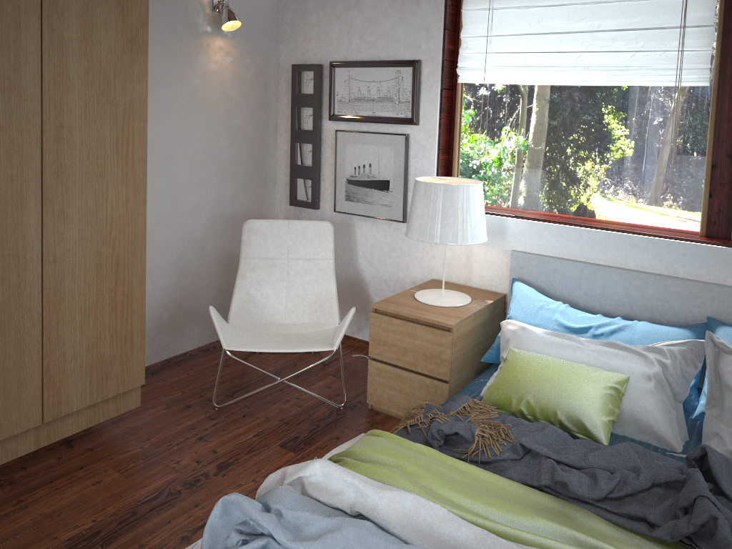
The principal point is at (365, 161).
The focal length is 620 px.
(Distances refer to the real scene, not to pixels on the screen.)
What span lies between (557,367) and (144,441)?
1.72 metres

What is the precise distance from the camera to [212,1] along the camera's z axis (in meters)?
3.56

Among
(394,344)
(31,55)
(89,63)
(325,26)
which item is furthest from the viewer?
(325,26)

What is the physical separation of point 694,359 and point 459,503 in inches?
48.1

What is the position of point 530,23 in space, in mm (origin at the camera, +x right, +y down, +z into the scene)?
(847, -710, 3208)

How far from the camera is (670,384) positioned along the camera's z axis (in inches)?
91.8

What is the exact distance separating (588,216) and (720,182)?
23.8 inches

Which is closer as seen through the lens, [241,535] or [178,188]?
[241,535]

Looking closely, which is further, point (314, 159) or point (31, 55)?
point (314, 159)

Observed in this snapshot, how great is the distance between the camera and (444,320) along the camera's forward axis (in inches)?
108

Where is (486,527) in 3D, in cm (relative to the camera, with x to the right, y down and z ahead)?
(31, 93, 159)

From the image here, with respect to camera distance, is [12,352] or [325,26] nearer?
[12,352]

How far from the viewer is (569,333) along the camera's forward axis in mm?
2694

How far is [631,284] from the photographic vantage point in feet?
9.31

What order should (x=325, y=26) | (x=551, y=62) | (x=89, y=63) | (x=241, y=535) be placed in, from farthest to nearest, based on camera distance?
1. (x=325, y=26)
2. (x=551, y=62)
3. (x=89, y=63)
4. (x=241, y=535)

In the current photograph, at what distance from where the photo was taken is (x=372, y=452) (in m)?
1.88

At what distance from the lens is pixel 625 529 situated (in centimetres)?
161

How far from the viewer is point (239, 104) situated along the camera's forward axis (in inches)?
149

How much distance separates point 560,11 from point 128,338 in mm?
2507

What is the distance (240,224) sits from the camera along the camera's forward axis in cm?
387

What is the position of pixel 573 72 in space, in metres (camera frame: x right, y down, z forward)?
(1.02, -0.44, 3.06)

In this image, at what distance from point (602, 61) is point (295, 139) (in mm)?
1868

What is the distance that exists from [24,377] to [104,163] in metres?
0.82
